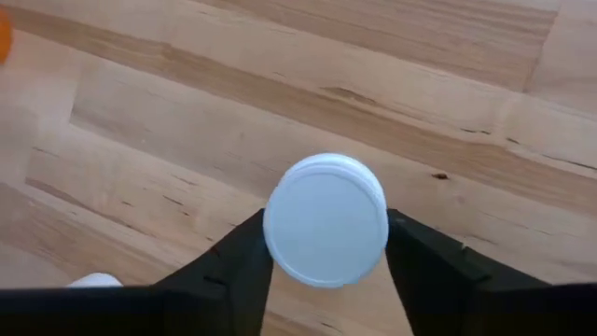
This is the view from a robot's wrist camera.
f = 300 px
How wide does the white-capped bottle at (326, 219) measure? No need to be exact. -> 33 mm
If I'm looking through this camera, how far away is the white-capped bottle at (326, 219)? No need to be exact. -> 81 mm
